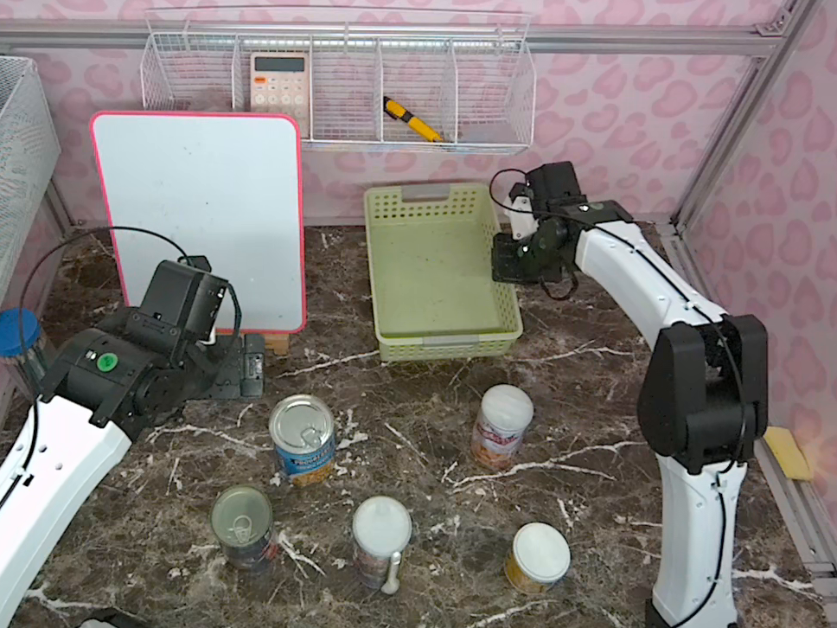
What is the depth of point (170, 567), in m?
0.84
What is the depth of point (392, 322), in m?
1.08
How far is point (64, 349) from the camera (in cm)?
50.5
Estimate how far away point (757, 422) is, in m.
0.58
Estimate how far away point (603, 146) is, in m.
1.15
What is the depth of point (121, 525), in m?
0.87
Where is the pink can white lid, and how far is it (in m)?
(507, 409), 0.849 m
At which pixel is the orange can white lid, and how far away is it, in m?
(539, 557), 0.778 m
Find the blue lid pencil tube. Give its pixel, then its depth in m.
(7, 336), 0.832 m
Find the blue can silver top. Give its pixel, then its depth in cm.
(305, 454), 82.6 cm
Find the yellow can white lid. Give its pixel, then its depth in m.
(382, 526), 0.738 m
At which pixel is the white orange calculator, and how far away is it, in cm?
(279, 79), 96.5 cm
